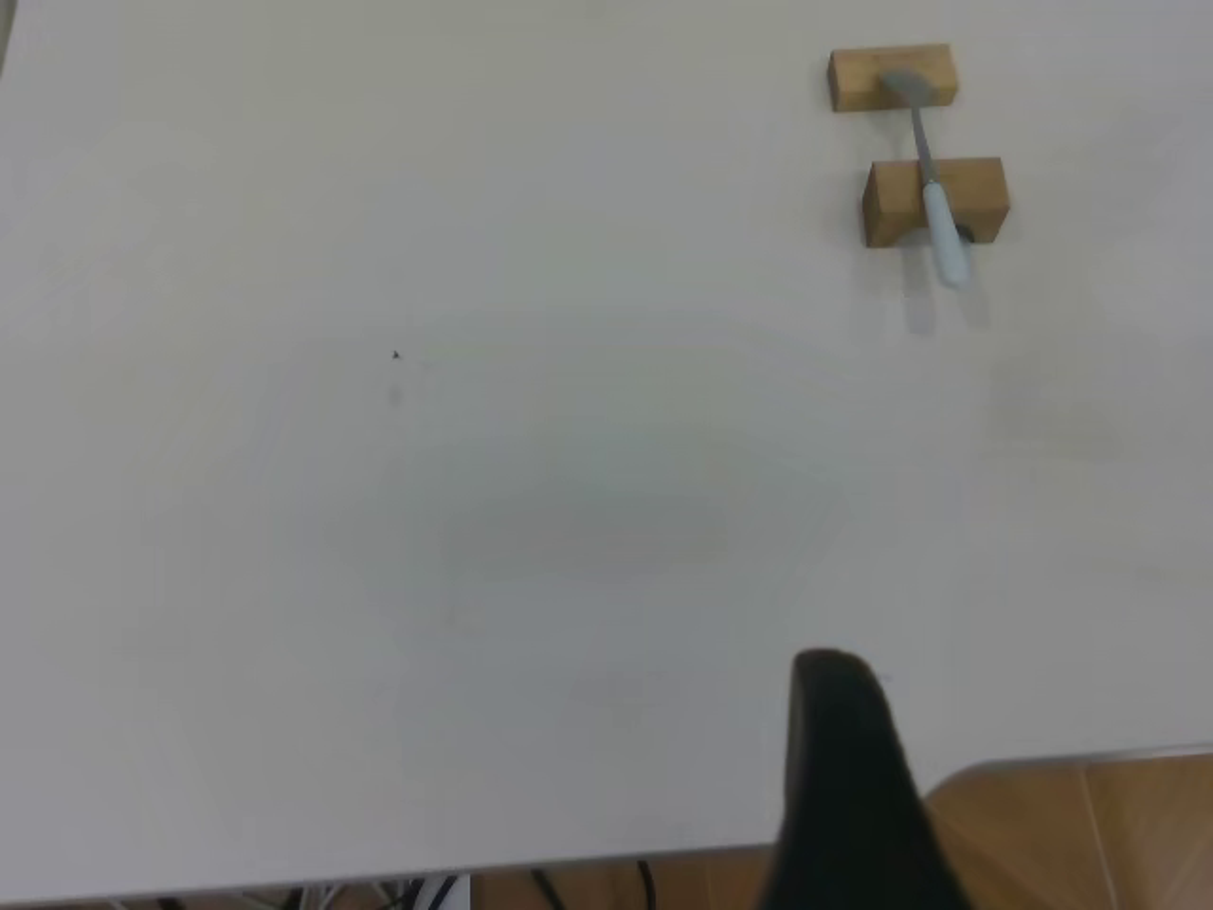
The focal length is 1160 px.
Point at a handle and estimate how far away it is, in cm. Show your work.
Pixel: (950, 251)
Edge pixels: (936, 183), (957, 287)
Size in pixels = sqrt((957 - 936)^2 + (287 - 183)^2) = 106 px
Real size ≈ 5.1 cm
Depth = focal length * real size / size in pixels = 1160 * 5.1 / 106 = 55.8 cm
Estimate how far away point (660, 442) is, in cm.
52.3
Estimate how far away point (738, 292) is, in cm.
55.7
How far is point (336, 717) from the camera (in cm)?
47.5
